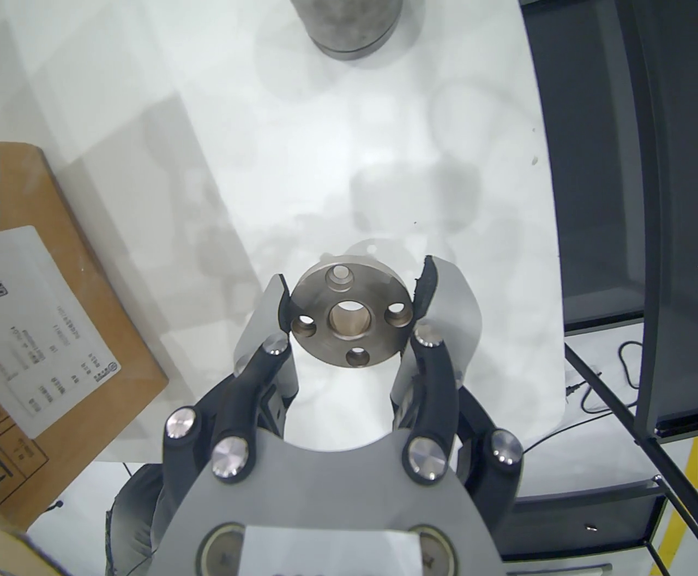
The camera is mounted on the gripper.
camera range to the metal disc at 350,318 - 118 millimetres
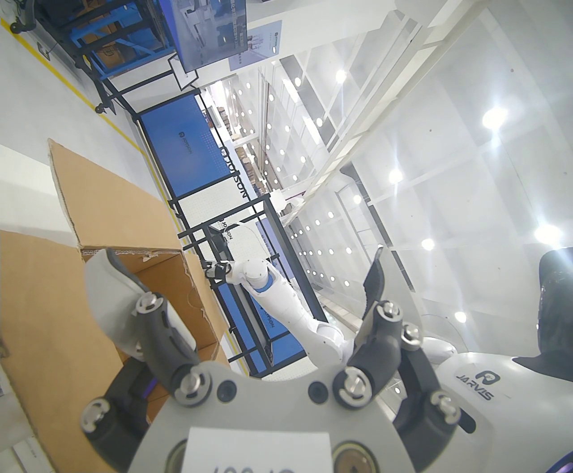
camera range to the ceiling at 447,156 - 3800 millimetres
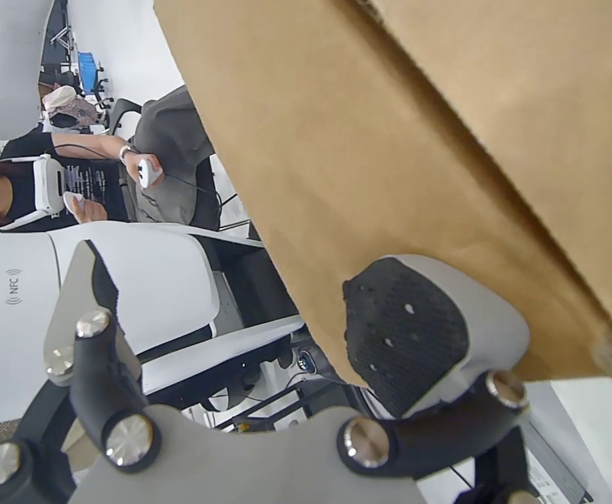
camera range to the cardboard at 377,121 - 94 millimetres
